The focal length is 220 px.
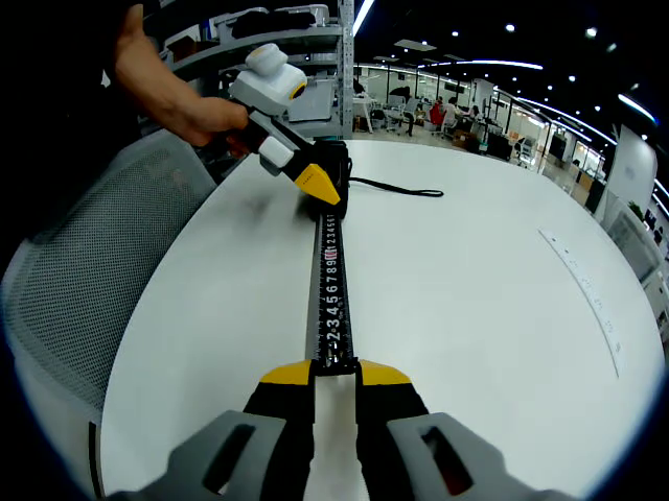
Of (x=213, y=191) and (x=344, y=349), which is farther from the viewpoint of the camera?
(x=213, y=191)

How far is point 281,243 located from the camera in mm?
235

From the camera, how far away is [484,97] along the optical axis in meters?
3.309

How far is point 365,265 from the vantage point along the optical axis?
8.26 inches

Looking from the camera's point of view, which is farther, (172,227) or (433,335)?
(172,227)

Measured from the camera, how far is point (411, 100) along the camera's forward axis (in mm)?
3820

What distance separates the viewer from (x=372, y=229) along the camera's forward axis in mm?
253

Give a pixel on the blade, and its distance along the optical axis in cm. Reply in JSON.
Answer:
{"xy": [331, 283], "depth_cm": 16.7}

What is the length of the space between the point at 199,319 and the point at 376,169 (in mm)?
379

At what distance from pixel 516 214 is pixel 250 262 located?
1.423ft

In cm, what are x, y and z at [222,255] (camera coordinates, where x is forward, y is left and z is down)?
(22.2, 12.8, -0.3)

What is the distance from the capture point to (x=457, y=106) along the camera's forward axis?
3785 mm

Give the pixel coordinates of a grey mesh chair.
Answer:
(89, 276)

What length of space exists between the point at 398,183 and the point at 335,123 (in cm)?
90.9

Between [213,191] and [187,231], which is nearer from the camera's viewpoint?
[187,231]

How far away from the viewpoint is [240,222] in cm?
26.7

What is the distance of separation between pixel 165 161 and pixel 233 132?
0.173 m

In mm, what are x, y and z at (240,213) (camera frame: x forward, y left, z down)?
(285, 136, -63)

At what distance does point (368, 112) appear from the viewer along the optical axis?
3628 millimetres
